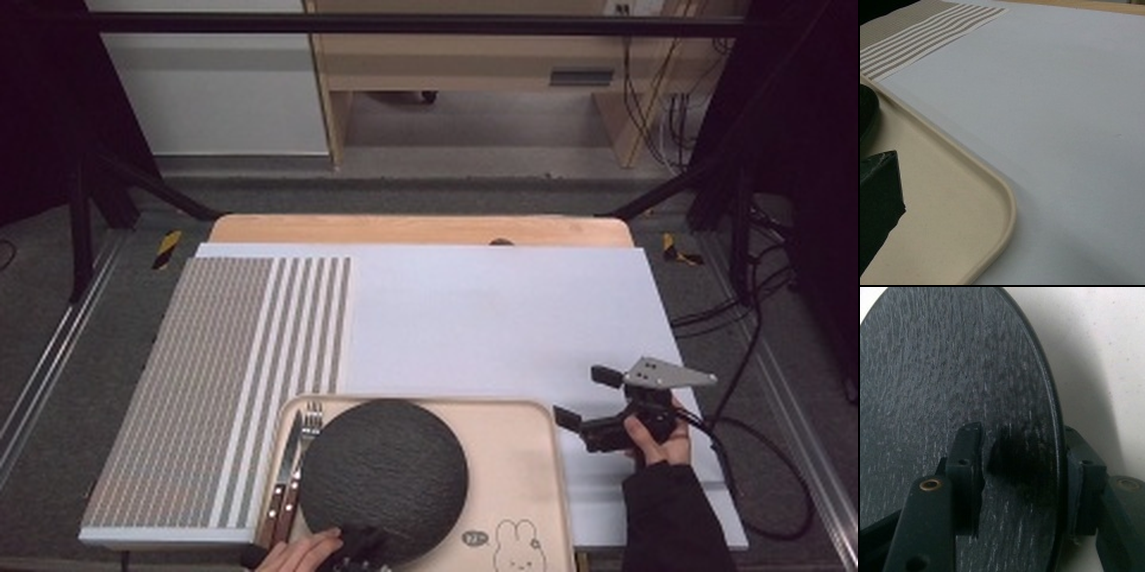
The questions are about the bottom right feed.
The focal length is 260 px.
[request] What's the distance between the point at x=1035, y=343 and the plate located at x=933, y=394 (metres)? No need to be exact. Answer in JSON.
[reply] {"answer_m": 0.06}
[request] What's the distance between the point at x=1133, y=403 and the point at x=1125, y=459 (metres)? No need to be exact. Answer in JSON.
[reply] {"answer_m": 0.02}
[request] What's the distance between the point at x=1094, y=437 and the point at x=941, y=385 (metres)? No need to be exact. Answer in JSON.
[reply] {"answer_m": 0.07}
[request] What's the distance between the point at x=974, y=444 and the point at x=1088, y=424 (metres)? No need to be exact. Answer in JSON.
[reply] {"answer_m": 0.05}
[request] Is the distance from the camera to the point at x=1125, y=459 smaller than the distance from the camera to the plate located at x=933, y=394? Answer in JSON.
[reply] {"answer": true}
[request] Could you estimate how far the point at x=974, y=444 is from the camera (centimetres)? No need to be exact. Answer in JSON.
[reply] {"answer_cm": 9}
